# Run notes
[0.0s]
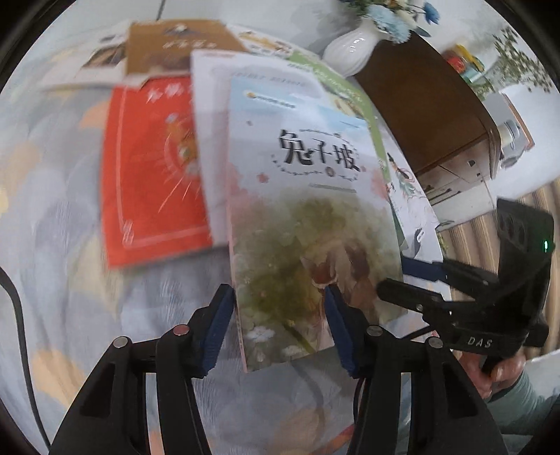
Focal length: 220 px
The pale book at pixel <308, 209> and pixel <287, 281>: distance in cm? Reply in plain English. distance from the pale book at pixel <308, 209> to pixel <287, 281> is roughly 5.5 centimetres
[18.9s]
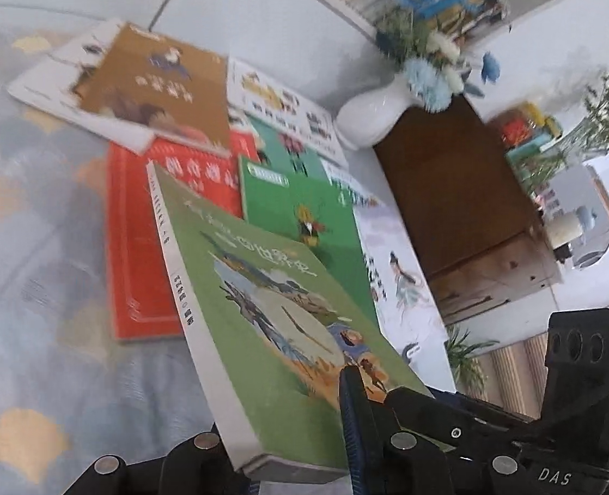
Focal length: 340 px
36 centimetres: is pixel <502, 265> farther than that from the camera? Yes
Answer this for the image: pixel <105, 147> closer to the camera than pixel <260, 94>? Yes
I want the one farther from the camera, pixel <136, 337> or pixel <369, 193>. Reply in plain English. Checking pixel <136, 337> against pixel <369, 193>, the farther from the camera turns out to be pixel <369, 193>.
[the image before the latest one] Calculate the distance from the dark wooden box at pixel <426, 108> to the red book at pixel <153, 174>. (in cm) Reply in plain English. The dark wooden box at pixel <426, 108> and the red book at pixel <153, 174> are 49.4 centimetres apart.
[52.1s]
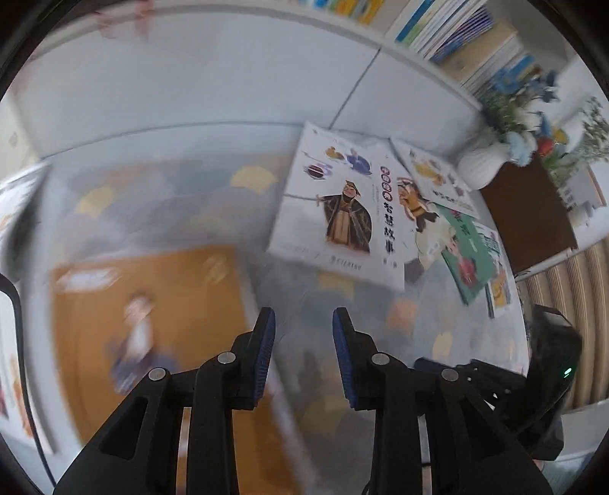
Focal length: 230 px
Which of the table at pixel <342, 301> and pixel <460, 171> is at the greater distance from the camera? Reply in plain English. Of the two, the table at pixel <342, 301> and pixel <460, 171>, the farther is pixel <460, 171>.
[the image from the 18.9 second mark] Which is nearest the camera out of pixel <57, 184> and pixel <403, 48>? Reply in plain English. In the comparison between pixel <57, 184> and pixel <403, 48>, the closer to the camera is pixel <57, 184>.
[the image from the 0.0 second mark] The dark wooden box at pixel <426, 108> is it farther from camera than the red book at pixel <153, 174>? Yes
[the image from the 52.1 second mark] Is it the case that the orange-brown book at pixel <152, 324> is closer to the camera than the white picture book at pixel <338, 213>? Yes
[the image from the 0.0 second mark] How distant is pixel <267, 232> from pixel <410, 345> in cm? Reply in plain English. The Euclidean distance from pixel <410, 345> to pixel <267, 232> measures 10.4 centimetres.
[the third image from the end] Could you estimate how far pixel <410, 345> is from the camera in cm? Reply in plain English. The depth of pixel <410, 345> is 5.8 centimetres.
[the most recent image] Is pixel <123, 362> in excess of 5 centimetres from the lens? Yes
